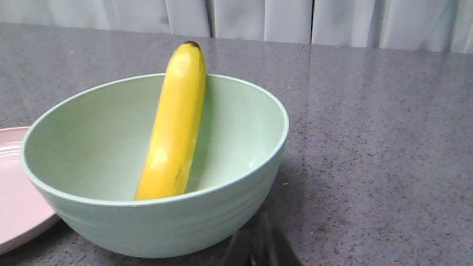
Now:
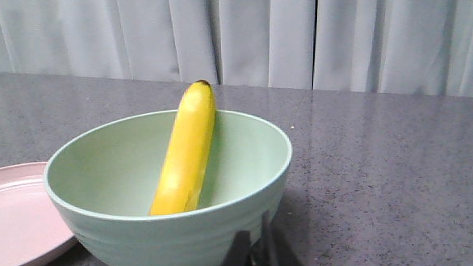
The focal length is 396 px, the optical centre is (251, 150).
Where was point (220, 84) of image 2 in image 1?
[213, 37]
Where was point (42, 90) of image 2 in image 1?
[23, 42]
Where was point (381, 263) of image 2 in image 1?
[379, 238]
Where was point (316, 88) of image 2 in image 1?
[314, 43]
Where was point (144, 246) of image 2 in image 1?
[132, 230]
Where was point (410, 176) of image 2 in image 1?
[411, 143]
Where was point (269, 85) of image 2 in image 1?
[265, 38]
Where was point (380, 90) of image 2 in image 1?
[382, 46]
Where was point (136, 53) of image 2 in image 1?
[122, 2]
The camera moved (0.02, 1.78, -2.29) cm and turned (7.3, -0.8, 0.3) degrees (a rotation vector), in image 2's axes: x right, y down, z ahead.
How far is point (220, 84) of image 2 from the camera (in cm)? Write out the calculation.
Same point in image 1: (213, 37)
Lens distortion: small
Corrected for the turn = (213, 37) rotated by (-7.3, 0.8, -0.3) degrees = (219, 90)
Parallax in y = 90 - 84 = 6 px, too small to triangulate
Depth ≈ 85.4 cm
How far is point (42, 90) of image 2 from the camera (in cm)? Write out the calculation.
Same point in image 1: (23, 42)
Lens distortion: small
Corrected for the turn = (23, 42) rotated by (-7.3, 0.8, -0.3) degrees = (36, 96)
Parallax in x = 36 - 42 = -6 px, too small to triangulate
Depth ≈ 84.1 cm
